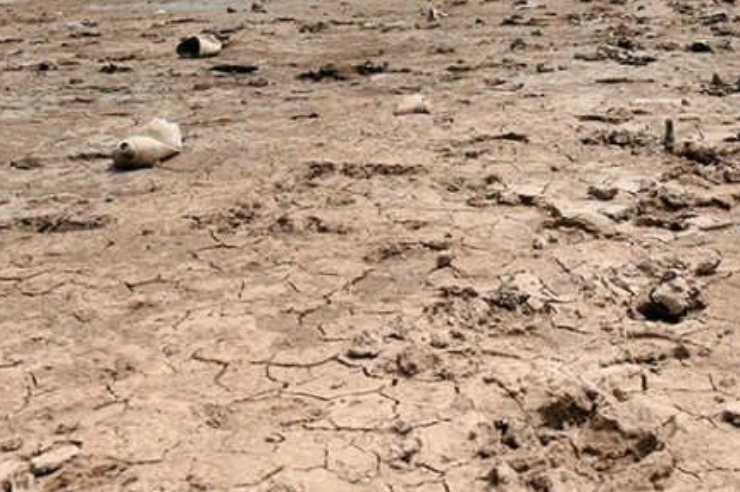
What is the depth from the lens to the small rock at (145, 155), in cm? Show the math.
Edges: (110, 157), (179, 149)
Real span across the line of sight ≈ 33.1 cm
Apparent span = √((179 − 110)² + (157 − 149)²) = 69 px
Focal length ≈ 1200 px
Distance from the camera = focal length × real span ÷ apparent span = 1200 × 33.1 ÷ 69 = 575.7 cm
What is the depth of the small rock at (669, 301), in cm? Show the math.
Edges: (641, 316), (697, 283)
Real span across the line of sight ≈ 21.1 cm
Apparent span = √((697 − 641)² + (316 − 283)²) = 65 px
Distance from the camera = focal length × real span ÷ apparent span = 1200 × 21.1 ÷ 65 = 389.5 cm
